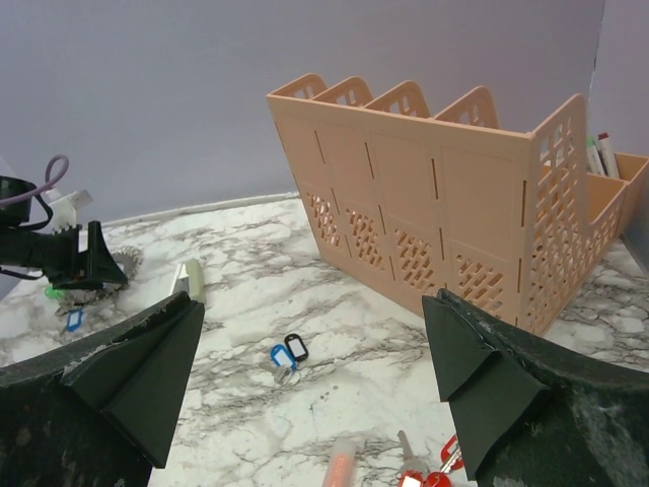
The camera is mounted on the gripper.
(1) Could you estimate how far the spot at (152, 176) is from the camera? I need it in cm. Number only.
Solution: 87.9
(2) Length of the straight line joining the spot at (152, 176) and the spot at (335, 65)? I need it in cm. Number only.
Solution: 47.4
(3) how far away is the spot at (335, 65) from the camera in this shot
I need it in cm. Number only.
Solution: 67.9
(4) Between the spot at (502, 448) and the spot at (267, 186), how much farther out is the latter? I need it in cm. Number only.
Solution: 77.5
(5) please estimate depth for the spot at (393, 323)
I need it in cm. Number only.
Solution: 51.4
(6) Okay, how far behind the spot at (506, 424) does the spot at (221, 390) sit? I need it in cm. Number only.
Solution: 41.8
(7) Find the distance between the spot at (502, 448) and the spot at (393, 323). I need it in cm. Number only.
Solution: 43.4
